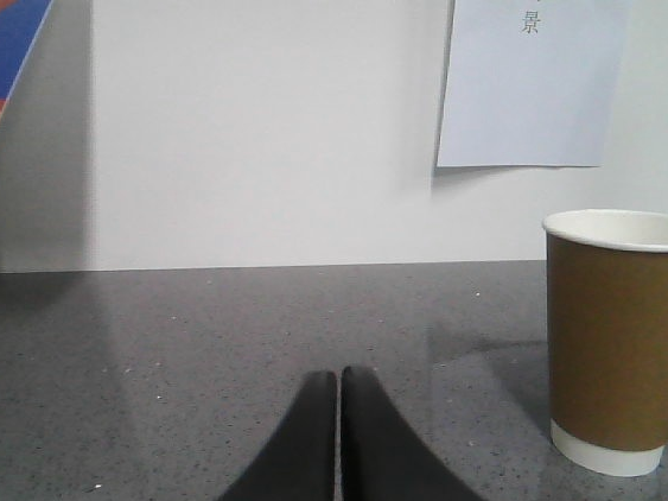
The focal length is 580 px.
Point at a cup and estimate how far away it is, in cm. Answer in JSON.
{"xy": [625, 340], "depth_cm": 28.6}
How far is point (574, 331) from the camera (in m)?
0.306
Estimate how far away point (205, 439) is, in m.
0.340
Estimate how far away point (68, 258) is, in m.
0.664
